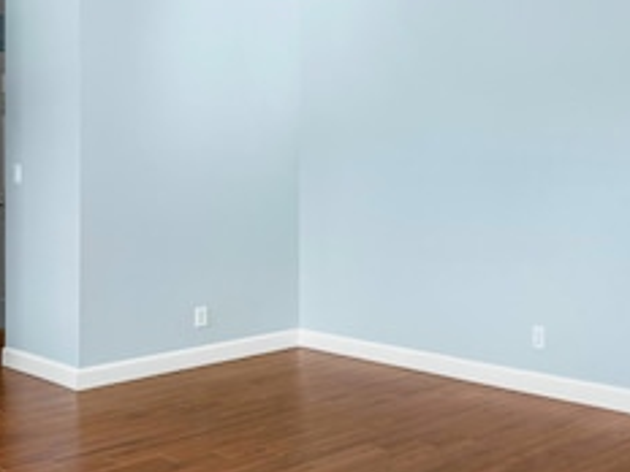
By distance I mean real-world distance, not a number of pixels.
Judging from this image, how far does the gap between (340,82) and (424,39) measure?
2.76ft

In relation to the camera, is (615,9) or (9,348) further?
(9,348)

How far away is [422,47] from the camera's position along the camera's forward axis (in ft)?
17.8

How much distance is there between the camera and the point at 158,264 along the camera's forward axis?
588 centimetres

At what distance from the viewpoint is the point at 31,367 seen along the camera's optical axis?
6.10 meters

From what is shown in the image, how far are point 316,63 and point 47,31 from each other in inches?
65.9

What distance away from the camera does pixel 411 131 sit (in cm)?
555

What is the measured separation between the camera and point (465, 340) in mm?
5271

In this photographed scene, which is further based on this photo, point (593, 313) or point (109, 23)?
point (109, 23)

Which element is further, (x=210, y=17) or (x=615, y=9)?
(x=210, y=17)

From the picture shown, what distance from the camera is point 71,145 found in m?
5.61

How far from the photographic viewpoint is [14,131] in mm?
6283

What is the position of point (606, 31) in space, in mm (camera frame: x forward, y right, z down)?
(4363, 1555, -1106)

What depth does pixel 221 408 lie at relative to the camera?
16.3ft

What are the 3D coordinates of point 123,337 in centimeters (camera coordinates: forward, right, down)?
(574, -111, 62)

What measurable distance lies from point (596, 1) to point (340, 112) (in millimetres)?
2161

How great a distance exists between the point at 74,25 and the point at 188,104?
809mm

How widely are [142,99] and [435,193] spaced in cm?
192

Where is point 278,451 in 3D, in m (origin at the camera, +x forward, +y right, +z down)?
(4.16, -0.14, 0.99)

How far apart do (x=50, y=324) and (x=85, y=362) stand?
1.45 feet

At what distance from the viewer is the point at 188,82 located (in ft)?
19.5
